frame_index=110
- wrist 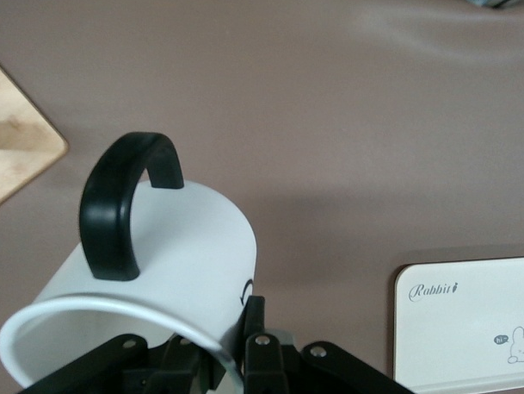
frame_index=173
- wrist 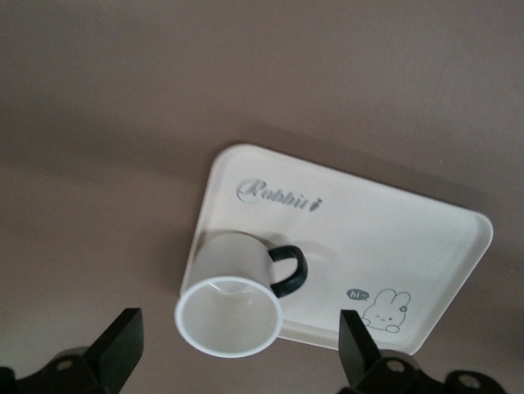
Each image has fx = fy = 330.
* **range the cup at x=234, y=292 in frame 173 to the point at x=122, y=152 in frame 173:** 199 millimetres
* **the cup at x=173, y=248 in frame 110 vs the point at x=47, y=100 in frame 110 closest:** The cup at x=173, y=248 in frame 110
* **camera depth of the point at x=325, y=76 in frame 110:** 485 millimetres
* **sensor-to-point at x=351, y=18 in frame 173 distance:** 280 millimetres
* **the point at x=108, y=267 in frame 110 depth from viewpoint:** 108 millimetres
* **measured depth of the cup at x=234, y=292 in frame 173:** 392 millimetres
